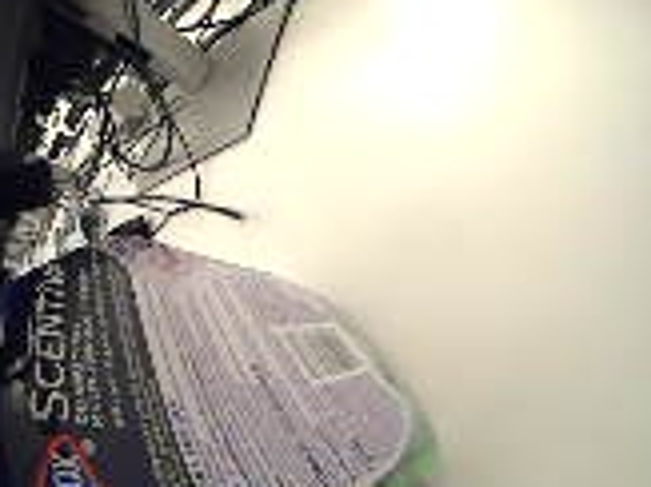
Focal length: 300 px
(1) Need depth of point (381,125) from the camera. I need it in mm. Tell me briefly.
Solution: From where the picture was taken, point (381,125) is about 181mm away.
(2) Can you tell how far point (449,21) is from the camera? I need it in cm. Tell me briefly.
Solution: The depth of point (449,21) is 17.3cm.
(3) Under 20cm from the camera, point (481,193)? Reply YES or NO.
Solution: YES
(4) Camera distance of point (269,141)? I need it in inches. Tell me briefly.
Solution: From the lens, point (269,141) is about 9.2in away.
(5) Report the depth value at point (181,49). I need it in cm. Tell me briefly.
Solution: Point (181,49) has a depth from the camera of 29.5cm.
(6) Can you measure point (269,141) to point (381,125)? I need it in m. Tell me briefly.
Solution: From point (269,141) to point (381,125) it is 0.096m.
